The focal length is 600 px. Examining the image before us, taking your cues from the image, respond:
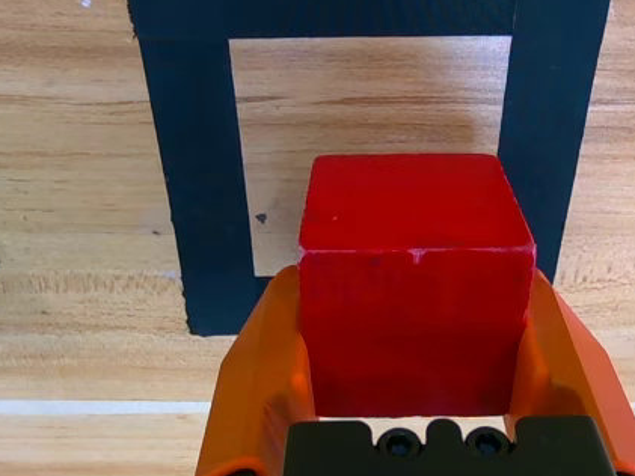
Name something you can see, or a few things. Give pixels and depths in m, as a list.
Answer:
- glossy red cube (414, 276): 0.103 m

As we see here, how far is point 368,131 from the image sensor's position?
0.141 meters

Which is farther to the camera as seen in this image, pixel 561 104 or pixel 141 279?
pixel 141 279

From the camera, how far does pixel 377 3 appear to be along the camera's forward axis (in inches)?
5.00

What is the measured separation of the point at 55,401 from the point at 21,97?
0.324ft

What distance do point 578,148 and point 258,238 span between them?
8.3 centimetres

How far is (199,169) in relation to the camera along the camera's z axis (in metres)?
0.149

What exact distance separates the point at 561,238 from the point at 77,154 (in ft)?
0.407

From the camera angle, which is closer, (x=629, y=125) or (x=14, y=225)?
(x=629, y=125)

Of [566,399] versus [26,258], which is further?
[26,258]

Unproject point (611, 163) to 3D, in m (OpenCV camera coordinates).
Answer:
(0.072, -0.018, 0.140)

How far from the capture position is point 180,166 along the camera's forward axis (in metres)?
0.149

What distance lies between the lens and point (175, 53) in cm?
13.6

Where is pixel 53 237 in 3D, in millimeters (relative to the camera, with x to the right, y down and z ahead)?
(-69, 0, 162)

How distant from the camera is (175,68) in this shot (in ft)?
0.451

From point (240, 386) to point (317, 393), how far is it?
0.071 ft

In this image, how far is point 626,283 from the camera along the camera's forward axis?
6.16 inches

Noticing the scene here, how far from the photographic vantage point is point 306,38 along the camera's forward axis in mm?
132
